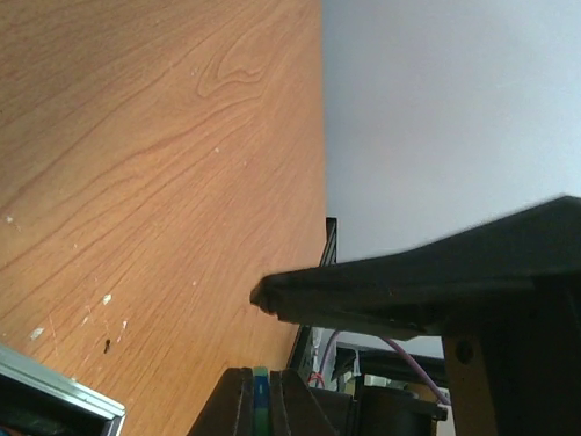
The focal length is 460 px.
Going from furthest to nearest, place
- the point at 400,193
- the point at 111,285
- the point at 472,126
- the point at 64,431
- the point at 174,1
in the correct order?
the point at 400,193
the point at 472,126
the point at 174,1
the point at 111,285
the point at 64,431

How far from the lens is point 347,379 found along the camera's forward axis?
2.452ft

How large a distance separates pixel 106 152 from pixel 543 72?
0.536 meters

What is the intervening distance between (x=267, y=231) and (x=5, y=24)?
0.264 m

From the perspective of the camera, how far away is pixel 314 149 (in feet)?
1.705

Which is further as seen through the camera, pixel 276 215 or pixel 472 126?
pixel 472 126

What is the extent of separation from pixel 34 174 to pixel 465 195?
23.58 inches

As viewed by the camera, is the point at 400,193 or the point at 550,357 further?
the point at 400,193

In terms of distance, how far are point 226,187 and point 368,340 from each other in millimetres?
594

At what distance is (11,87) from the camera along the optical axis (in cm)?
11.8

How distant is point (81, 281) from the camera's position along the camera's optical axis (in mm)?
151

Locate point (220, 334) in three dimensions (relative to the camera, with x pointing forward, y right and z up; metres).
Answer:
(0.283, -0.044, -0.074)

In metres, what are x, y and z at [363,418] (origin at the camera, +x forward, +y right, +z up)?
(0.429, 0.069, -0.190)

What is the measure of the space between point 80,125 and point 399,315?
117mm

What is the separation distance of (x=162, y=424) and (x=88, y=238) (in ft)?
0.372

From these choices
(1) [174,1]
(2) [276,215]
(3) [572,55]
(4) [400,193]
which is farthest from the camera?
(4) [400,193]

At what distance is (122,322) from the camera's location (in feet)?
0.580

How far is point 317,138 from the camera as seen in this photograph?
52.9cm

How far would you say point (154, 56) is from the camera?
0.608 feet

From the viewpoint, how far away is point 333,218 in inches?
27.72

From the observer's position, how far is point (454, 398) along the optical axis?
0.149 metres

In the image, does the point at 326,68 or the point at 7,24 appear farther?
the point at 326,68

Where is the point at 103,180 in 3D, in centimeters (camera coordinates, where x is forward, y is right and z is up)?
(15.9, -6.7, 1.4)
